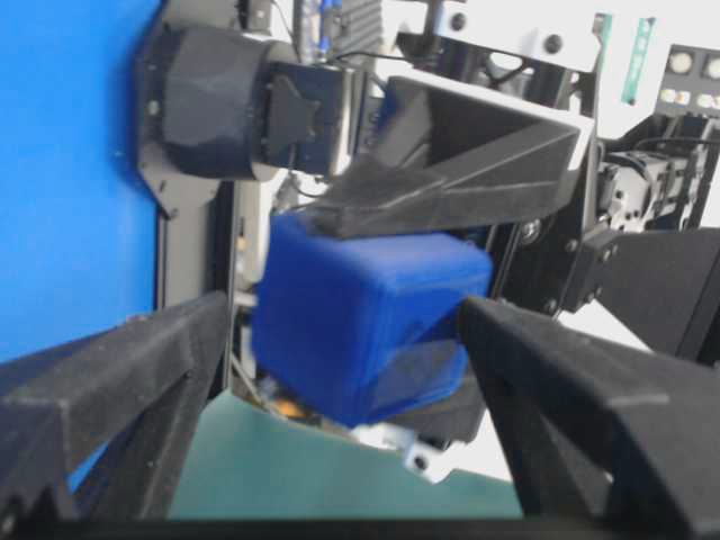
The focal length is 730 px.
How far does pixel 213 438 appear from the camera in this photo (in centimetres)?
80.7

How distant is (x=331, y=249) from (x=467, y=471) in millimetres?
721

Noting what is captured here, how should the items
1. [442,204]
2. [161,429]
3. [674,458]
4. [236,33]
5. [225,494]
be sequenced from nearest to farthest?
[674,458] → [161,429] → [442,204] → [236,33] → [225,494]

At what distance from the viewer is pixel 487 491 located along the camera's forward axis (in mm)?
796

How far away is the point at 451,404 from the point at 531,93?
90 mm

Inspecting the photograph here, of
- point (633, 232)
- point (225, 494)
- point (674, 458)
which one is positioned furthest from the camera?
point (225, 494)

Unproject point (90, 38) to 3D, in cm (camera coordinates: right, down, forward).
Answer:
(-18.2, -16.5, 50.0)

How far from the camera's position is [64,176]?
506 mm

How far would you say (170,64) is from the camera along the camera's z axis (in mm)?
573

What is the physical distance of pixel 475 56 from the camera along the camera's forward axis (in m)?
0.202

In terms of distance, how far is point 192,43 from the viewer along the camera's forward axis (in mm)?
583

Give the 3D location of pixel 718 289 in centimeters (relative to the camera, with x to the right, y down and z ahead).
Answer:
(11.9, 0.4, 24.0)

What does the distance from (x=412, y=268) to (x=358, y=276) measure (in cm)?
1.2

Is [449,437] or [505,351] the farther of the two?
[449,437]

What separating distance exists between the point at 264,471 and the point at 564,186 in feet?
2.085

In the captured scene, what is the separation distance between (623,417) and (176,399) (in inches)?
3.12

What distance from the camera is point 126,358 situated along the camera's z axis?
10.7cm

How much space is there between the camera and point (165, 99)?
578 mm

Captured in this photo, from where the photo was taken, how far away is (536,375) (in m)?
0.113

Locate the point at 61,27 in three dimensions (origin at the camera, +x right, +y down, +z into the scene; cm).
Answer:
(-18.9, -16.2, 46.9)

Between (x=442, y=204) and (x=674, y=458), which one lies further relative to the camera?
(x=442, y=204)

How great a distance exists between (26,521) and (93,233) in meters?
0.505

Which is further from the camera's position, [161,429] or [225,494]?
[225,494]
